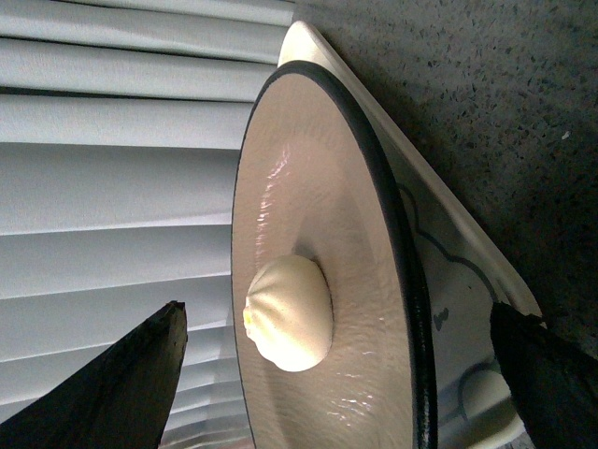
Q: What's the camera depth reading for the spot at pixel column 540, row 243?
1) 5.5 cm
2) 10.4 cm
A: 2) 10.4 cm
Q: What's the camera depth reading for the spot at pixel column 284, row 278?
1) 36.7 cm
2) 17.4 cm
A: 2) 17.4 cm
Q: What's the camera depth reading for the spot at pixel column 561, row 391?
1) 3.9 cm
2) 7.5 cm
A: 2) 7.5 cm
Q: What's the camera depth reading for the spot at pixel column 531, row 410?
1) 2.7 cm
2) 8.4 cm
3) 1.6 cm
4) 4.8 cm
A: 2) 8.4 cm
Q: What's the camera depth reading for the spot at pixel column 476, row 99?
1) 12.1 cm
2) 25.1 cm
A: 1) 12.1 cm
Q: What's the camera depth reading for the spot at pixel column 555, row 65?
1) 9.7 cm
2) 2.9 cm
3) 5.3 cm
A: 1) 9.7 cm
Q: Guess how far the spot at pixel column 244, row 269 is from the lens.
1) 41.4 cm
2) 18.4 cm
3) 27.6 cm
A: 3) 27.6 cm
